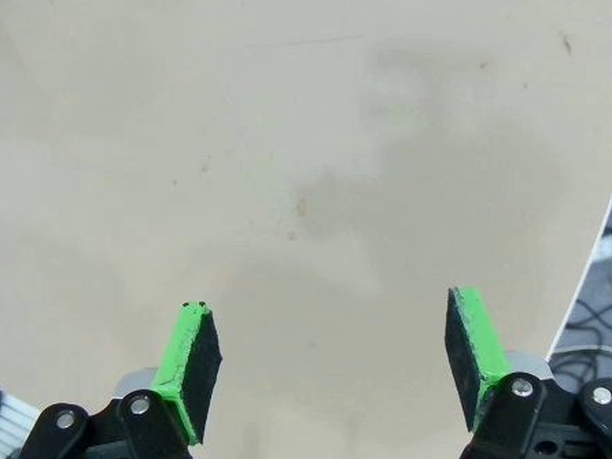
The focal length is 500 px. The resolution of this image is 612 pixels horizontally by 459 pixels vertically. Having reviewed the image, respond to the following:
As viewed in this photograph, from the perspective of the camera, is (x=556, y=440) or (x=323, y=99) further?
(x=323, y=99)

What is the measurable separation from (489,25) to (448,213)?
137mm

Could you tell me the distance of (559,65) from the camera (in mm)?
308

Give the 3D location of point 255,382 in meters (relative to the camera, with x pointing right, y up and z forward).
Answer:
(-0.042, -0.126, 0.395)

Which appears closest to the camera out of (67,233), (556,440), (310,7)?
(556,440)

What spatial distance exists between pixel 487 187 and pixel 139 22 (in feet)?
0.926

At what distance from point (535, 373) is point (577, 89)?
28.7 cm

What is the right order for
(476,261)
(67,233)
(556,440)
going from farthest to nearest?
(67,233) → (476,261) → (556,440)

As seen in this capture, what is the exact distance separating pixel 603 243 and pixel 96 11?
1354 millimetres

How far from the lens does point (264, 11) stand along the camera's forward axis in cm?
32.3

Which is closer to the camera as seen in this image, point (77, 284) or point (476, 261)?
point (476, 261)

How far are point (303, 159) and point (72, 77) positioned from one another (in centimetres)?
19.6

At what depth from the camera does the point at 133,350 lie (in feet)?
1.316

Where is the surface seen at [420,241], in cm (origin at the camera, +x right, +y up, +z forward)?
(8.2, -0.9, 35.1)

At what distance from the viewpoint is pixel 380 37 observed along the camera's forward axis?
1.046 feet

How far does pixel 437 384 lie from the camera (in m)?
0.378

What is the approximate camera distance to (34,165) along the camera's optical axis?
37.0 cm

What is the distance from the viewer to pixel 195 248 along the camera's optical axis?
37.1 cm

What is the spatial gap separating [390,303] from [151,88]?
23.9 centimetres

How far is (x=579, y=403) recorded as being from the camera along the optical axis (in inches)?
3.39

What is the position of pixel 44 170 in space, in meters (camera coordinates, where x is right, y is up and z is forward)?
(-0.217, 0.046, 0.370)

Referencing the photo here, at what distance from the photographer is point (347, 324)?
0.373 m

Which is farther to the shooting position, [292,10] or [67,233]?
[67,233]
